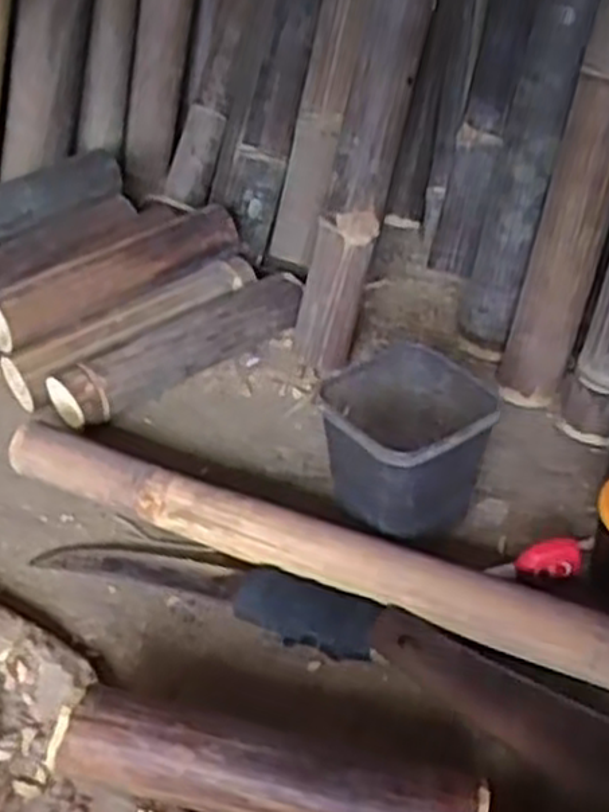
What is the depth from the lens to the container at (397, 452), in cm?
80.5
